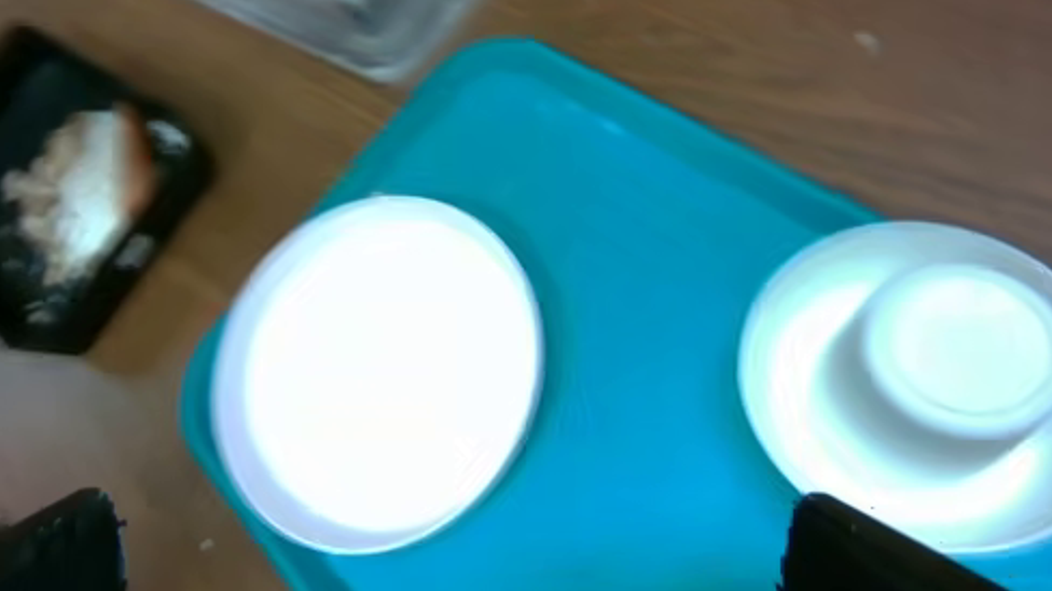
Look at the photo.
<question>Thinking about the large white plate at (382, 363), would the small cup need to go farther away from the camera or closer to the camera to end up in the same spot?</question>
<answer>Farther</answer>
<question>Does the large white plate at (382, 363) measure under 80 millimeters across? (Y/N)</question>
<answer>N</answer>
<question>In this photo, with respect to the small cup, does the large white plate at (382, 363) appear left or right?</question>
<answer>Left</answer>
